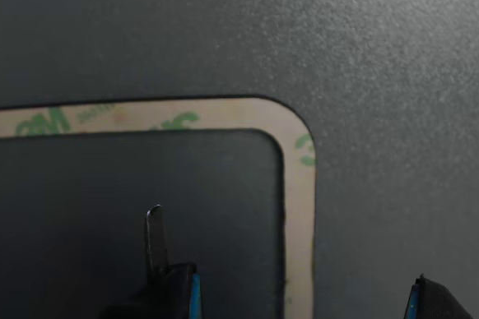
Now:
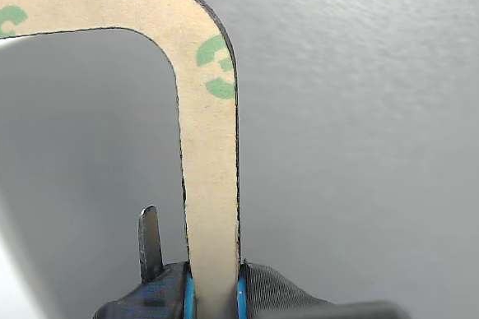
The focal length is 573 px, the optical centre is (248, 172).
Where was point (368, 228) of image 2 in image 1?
[347, 236]
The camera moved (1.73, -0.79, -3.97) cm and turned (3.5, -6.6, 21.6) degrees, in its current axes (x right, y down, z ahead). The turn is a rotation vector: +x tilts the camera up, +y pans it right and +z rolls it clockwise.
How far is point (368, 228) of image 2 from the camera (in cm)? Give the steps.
Same point in image 1: (347, 236)
Lens distortion: small
Corrected for the turn = (347, 236) rotated by (-3.5, 6.6, -21.6) degrees = (440, 218)
Disparity in x = 440 - 368 = 72 px
Pixels from centre = 440 - 248 = 192 px
Depth = (focal length * move right - pixels from centre * move ahead) / disparity = (573 * 1.73 - 192 * (-3.97)) / 72 = (991.29 - (-762.24)) / 72 = 1753.53 / 72 = 24.4 cm
